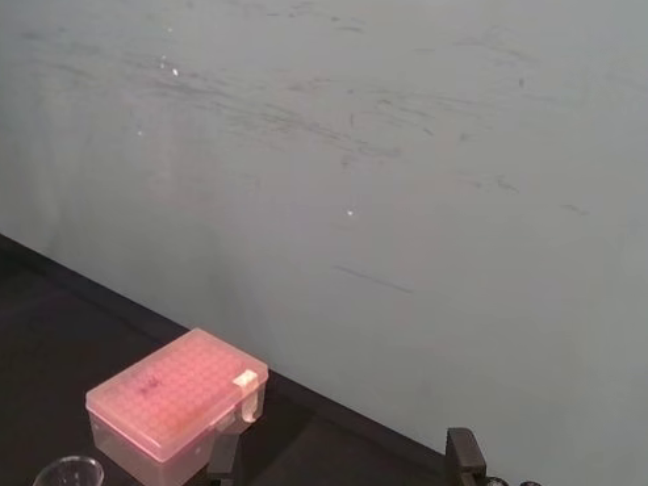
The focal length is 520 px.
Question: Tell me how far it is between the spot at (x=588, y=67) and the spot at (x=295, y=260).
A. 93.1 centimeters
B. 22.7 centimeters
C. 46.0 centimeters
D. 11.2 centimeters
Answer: C.

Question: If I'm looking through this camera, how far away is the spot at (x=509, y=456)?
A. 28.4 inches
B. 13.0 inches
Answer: A.

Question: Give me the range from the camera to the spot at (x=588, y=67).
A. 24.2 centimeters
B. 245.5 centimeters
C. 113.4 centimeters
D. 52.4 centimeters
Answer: D.

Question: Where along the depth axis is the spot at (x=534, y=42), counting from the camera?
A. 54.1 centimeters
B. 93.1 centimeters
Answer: A.

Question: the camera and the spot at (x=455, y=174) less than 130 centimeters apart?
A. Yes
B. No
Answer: A.

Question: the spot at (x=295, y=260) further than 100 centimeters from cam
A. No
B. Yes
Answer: A.

